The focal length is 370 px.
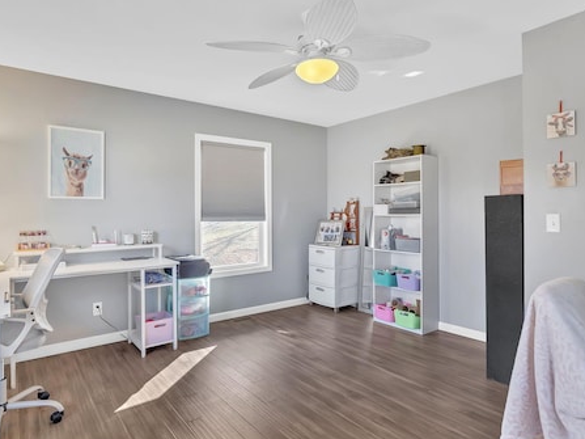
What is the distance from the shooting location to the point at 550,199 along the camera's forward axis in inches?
93.9

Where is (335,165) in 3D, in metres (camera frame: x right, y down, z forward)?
(0.64, -0.79, 5.37)

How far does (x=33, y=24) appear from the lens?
8.03 ft

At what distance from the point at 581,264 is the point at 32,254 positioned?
4.13 meters

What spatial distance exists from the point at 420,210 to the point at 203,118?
2.67 m

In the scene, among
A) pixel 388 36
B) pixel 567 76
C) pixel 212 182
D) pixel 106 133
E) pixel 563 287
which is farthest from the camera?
pixel 212 182

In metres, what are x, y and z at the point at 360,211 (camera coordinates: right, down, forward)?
(0.93, -0.11, 5.01)

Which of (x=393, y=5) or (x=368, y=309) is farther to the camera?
(x=368, y=309)

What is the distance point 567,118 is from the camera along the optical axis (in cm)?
228

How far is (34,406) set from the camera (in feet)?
8.04

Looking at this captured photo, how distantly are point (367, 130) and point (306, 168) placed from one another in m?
0.99

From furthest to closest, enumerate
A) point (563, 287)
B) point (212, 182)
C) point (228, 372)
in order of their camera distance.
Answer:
point (212, 182)
point (228, 372)
point (563, 287)

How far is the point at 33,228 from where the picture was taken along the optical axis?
3333 millimetres

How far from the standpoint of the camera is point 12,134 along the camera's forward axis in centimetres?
325

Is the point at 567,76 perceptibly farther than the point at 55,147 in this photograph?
No

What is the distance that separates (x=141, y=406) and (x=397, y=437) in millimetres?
1643

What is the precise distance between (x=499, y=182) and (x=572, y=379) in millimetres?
3040

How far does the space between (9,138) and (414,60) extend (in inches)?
139

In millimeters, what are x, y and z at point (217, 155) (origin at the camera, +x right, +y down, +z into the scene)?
(-895, -779, 4447)

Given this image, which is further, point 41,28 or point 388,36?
point 41,28

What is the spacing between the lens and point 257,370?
10.1 ft

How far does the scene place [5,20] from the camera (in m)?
2.40

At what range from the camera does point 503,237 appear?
2.78 meters
